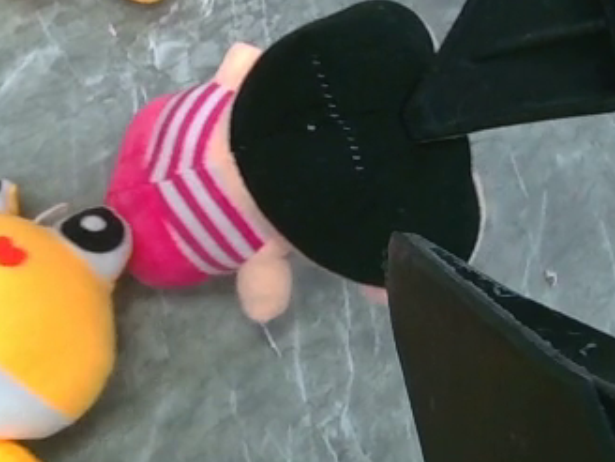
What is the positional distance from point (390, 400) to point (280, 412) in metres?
0.06

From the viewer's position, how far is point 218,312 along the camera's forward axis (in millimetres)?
378

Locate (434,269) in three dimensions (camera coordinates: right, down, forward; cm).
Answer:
(2.0, 0.6, 12.5)

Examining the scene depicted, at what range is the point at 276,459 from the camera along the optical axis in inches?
14.46

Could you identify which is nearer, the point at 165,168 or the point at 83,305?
the point at 83,305

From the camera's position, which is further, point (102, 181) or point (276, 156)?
point (102, 181)

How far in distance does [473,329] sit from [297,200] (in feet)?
0.58

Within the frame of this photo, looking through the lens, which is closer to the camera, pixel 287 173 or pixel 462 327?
pixel 462 327

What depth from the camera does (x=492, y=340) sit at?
100 millimetres

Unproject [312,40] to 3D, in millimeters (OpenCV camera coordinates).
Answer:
(2, -69, 265)

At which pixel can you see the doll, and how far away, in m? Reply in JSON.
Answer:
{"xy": [330, 145], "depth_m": 0.269}

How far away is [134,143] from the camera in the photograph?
328 millimetres

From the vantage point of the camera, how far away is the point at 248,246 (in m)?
0.31

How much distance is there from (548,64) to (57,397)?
0.659 feet

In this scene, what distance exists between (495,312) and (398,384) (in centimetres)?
30.5

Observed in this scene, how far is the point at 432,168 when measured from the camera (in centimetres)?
26.8

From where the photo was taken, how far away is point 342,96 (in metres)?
0.27

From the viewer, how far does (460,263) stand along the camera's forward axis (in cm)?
12.8
